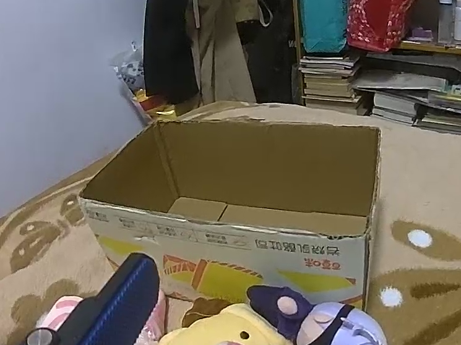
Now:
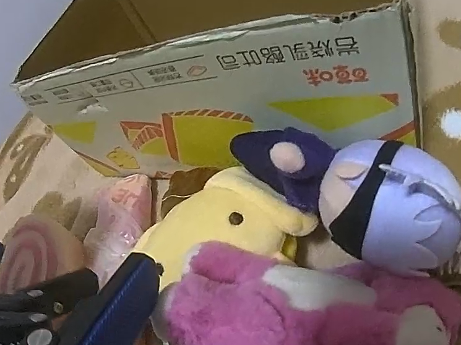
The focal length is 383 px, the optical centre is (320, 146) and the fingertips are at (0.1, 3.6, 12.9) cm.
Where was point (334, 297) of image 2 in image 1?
out of view
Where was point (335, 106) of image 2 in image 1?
[317, 279]
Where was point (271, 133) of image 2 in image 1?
[275, 289]
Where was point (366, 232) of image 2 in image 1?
out of view
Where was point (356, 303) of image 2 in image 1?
out of view
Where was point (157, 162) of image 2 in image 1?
[178, 286]
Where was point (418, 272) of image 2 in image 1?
out of view
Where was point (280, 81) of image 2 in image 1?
[288, 260]
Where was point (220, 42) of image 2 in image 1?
[261, 233]
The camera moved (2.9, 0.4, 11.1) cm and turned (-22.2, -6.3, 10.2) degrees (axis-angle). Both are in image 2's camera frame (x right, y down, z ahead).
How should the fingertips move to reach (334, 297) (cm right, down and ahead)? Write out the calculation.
In image 1: out of view, so can't triangulate
Depth ~ 11.4 cm
Right of the camera ~ 0.5 cm
Down from the camera ~ 4.8 cm
Offset = (right, down, depth) - fingertips = (0.5, 4.8, 11.4) - (0.1, 3.6, 12.9) = (0.4, 1.2, -1.5) cm
Would closing now pinch that exact spot? yes
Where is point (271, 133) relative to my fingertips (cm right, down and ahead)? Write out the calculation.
In image 1: (275, 289)
Lens distortion: small
Without the rotation = (275, 289) rotated by (22.2, 6.3, -10.2) degrees = (331, 136)
Disparity in x = 331 - 271 = 60 px
Pixels from centre = 331 - 320 = 11 px
Depth = (focal length * move right - pixels from centre * move ahead) / disparity = (383 * 2.9 - 11 * 11.1) / 60 = (1110.7 - 122.1) / 60 = 988.6 / 60 = 16.5 cm
Right of the camera = (x - centre x) * depth / focal length = (271 - 320) * 16.5 / 383 = -2.1 cm
Down from the camera = (y - centre y) * depth / focal length = (133 - 146) * 16.5 / 383 = -0.6 cm
Offset = (right, down, depth) - fingertips = (-2.1, -0.6, 16.5) - (0.1, 3.6, 12.9) = (-2.2, -4.2, 3.6) cm
Would closing now pinch that exact spot? no
